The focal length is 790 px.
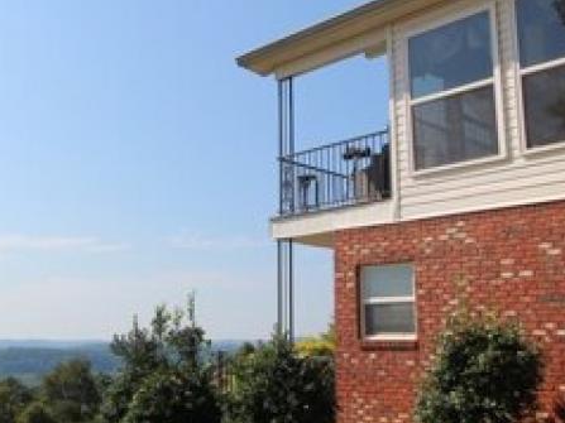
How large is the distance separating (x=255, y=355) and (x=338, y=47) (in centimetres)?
471

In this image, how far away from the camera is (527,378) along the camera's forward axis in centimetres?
828

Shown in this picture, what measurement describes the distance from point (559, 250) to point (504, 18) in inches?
114

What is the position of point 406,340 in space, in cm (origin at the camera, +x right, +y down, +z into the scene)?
(158, 168, 1028)

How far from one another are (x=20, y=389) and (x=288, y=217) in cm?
5993

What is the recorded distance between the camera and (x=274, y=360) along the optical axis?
1001 centimetres

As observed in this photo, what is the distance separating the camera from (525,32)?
958cm

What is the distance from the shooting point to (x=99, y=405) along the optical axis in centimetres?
1142

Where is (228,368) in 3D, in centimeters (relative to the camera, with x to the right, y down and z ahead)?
(-84, 238, 1183)

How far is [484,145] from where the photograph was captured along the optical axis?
9.91 m

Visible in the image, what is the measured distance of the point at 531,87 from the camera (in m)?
9.48

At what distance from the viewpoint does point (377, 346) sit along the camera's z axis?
1052cm

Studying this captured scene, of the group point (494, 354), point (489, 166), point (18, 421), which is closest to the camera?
point (494, 354)

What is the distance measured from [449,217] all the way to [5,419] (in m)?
58.7

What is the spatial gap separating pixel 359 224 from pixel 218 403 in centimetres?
317

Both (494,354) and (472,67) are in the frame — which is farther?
(472,67)

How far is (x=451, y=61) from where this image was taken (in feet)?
34.0

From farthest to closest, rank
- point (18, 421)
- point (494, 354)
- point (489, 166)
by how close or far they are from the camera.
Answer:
point (18, 421)
point (489, 166)
point (494, 354)

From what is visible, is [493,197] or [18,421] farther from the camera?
[18,421]

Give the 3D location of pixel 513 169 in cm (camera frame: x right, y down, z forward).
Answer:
(267, -47, 944)

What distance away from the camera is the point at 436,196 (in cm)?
1019

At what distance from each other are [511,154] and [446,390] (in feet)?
9.64
